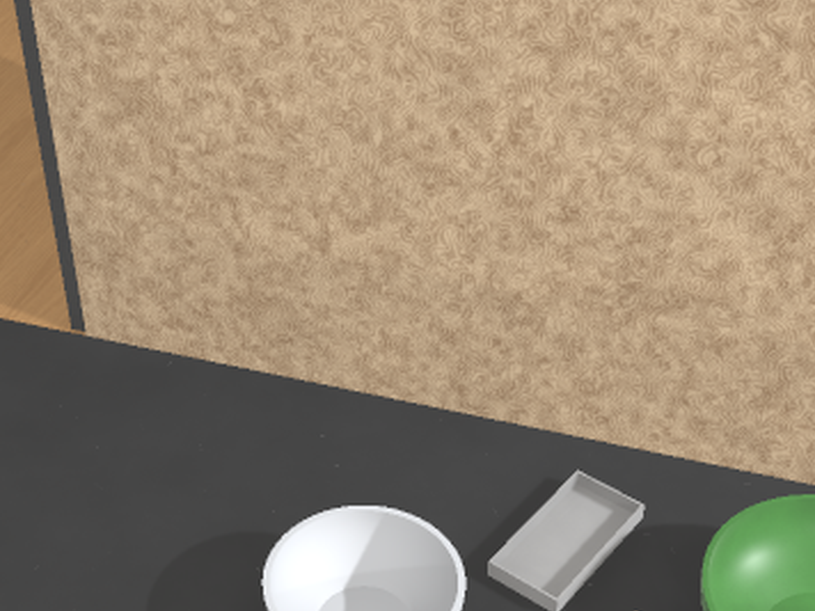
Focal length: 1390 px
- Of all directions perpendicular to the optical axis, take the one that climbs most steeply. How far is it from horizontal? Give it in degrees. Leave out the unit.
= 52
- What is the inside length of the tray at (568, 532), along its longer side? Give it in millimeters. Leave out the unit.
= 90
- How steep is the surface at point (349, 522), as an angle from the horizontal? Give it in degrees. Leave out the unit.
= 73
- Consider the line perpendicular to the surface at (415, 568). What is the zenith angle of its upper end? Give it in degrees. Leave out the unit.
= 50
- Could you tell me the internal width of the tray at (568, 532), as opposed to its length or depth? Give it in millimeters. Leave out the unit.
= 43
